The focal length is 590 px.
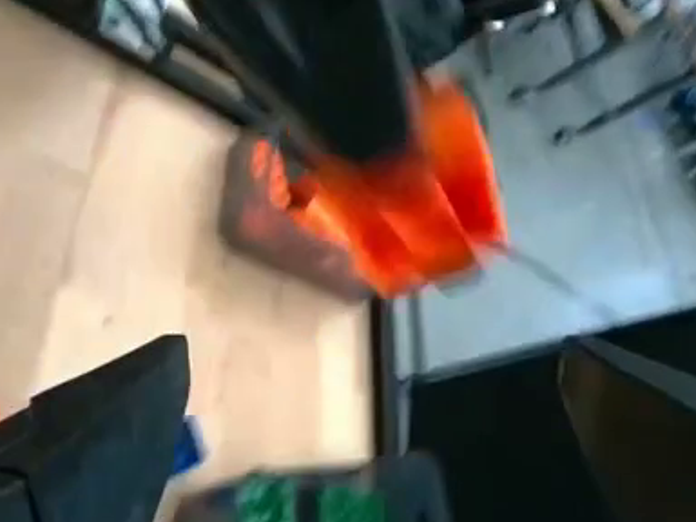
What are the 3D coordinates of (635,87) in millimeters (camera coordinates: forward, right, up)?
(3956, 1906, 1153)

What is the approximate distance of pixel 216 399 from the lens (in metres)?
0.444

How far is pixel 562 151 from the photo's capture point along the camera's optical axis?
403.1cm

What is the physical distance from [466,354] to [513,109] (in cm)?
190.4

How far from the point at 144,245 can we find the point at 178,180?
7.4 cm

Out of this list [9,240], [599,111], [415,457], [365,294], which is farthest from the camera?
[599,111]

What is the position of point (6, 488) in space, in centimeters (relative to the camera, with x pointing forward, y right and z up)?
(5.2, -3.1, -2.1)

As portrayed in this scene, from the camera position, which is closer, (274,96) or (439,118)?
(274,96)

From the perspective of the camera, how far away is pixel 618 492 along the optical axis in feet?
0.296

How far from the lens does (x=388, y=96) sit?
132 mm

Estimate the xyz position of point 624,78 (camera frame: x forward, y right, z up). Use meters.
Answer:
(3.951, 1.833, 1.213)

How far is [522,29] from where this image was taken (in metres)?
4.061

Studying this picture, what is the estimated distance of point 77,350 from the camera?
0.378 metres

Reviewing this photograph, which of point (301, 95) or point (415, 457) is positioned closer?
point (301, 95)

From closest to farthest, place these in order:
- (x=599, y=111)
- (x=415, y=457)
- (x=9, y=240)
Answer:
(x=9, y=240)
(x=415, y=457)
(x=599, y=111)

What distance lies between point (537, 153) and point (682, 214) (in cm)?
246.6

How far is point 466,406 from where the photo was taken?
5.848 ft

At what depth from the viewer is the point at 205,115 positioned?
53.9cm

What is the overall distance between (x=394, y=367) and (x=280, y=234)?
19.0cm

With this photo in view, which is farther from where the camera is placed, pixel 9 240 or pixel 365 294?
pixel 365 294

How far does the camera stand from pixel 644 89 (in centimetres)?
393.5

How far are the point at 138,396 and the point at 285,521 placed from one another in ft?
1.182

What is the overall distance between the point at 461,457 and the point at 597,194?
3.084 meters
